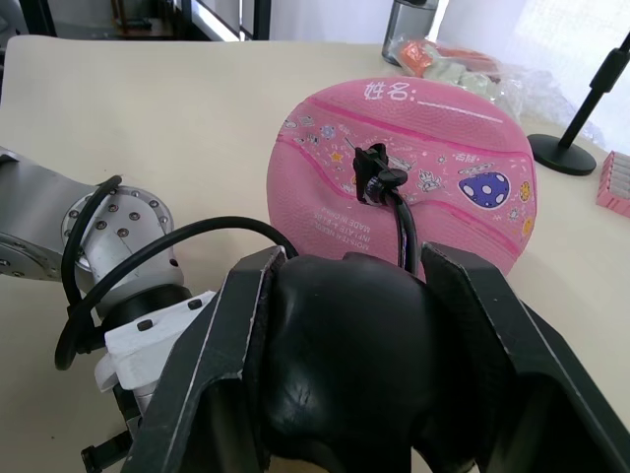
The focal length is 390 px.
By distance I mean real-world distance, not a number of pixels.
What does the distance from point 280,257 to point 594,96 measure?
0.598 meters

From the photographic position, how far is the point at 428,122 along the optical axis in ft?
0.766

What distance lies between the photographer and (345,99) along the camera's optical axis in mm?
256

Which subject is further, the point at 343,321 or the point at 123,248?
the point at 123,248

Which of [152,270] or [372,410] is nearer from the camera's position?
[372,410]

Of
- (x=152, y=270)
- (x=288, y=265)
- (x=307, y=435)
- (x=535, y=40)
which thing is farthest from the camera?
(x=535, y=40)

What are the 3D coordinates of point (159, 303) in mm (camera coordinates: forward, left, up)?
(190, 77, -33)

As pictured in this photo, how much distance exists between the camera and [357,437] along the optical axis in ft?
0.193

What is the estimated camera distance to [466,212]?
223 millimetres

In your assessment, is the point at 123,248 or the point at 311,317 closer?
the point at 311,317

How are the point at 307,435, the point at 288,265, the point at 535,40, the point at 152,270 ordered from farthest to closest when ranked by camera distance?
the point at 535,40 > the point at 152,270 > the point at 288,265 > the point at 307,435

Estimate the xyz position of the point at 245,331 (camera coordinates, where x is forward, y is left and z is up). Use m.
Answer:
(0.062, 0.011, -0.016)

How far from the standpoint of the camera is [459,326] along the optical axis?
0.071m

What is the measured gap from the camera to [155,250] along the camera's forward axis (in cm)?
18.9

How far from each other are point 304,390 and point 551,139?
2.147ft

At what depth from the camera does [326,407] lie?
0.061 meters

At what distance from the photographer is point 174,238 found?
195 mm

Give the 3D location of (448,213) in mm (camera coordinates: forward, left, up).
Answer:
(222, -76, 13)

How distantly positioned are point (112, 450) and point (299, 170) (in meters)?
0.184

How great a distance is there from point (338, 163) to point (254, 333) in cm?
19.5

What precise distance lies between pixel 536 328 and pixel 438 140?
0.191 metres

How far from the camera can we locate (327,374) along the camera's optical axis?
6.3 cm
